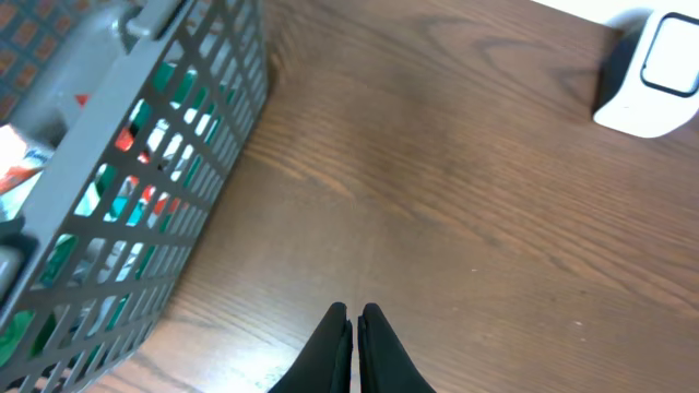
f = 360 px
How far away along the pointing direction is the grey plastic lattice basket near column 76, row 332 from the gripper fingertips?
I'd say 7.7 centimeters.

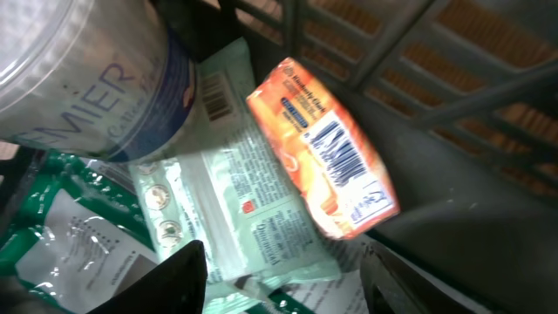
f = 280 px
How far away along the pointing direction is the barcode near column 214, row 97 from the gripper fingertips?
I'd say 7.4 centimeters.

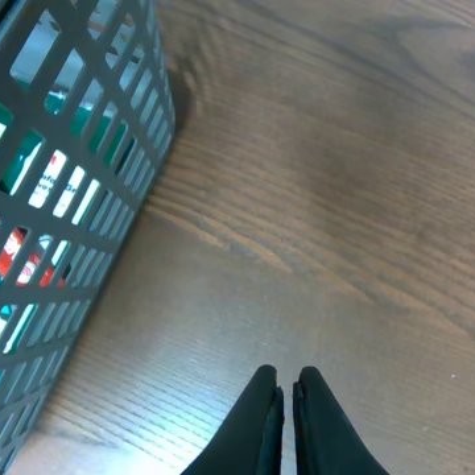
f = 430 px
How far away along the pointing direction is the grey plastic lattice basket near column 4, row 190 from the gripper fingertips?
I'd say 8.2 centimeters.

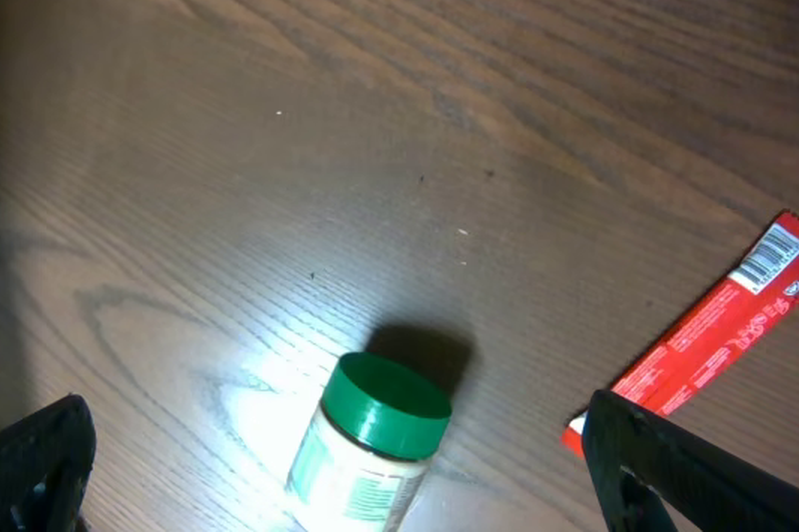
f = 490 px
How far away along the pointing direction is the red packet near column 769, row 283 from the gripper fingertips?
I'd say 13.4 centimeters.

